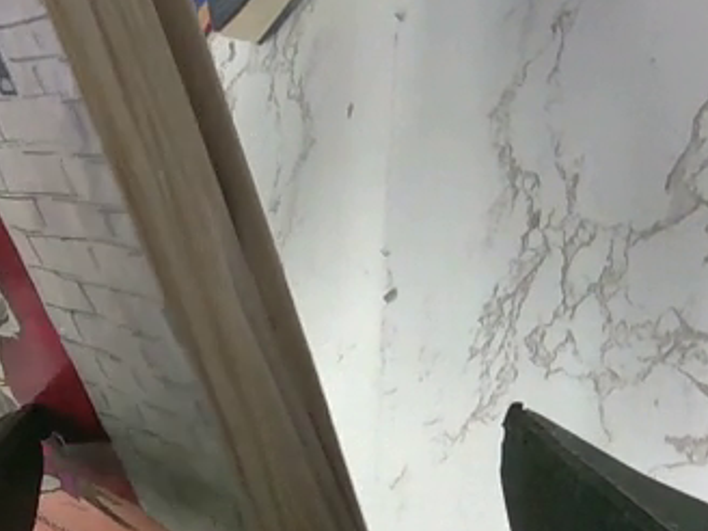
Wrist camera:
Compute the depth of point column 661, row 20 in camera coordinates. The camera is 27 cm from point column 661, row 20.
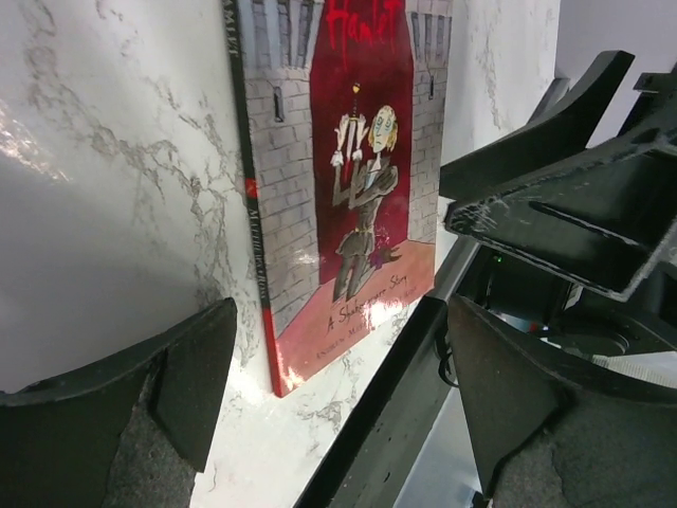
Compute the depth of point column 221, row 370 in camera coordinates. The camera is 13 cm from point column 221, row 370.
